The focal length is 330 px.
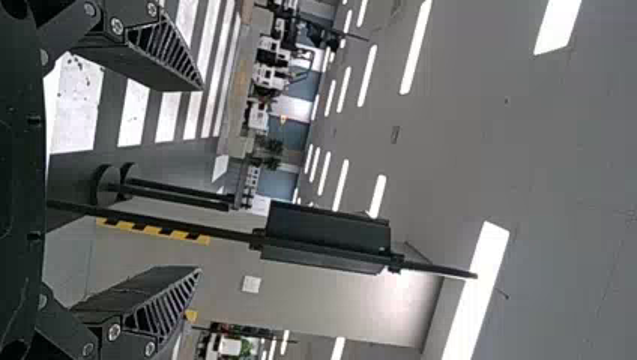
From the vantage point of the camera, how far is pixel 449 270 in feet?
5.950

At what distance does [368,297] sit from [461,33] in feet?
8.536

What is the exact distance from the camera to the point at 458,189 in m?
2.657

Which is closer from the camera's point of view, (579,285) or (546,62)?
(579,285)

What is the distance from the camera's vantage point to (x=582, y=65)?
1.782 meters

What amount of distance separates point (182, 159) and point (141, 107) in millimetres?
1478

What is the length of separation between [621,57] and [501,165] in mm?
861

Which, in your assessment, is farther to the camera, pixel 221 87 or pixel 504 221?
pixel 221 87

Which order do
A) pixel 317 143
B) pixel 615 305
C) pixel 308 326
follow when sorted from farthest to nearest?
pixel 317 143, pixel 308 326, pixel 615 305

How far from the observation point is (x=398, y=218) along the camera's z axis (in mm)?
3647

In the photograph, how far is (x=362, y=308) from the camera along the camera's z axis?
256.6 centimetres

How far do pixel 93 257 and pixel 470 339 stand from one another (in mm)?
2665

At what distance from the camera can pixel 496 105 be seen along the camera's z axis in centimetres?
241.6

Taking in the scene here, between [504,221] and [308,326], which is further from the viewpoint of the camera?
[308,326]

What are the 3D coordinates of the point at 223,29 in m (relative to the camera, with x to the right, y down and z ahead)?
(-1.390, -2.162, 4.679)

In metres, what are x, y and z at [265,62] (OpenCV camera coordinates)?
(-1.374, -2.959, 8.253)

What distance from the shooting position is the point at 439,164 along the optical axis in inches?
119.34

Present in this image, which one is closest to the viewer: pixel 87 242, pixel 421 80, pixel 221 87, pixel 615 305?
pixel 615 305

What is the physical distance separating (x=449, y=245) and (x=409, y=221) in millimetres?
784

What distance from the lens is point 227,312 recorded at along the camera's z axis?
8.009ft

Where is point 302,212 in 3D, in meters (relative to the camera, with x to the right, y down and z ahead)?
(-0.091, 0.187, 1.788)

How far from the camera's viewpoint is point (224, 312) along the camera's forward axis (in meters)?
2.439

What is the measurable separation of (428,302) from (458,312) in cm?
31.5
